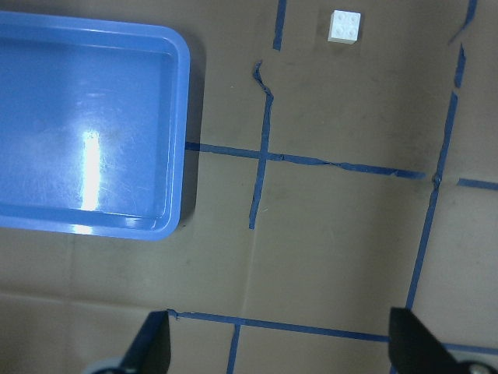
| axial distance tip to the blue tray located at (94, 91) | 32.2cm |
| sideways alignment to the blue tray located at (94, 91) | left by 21.4cm |
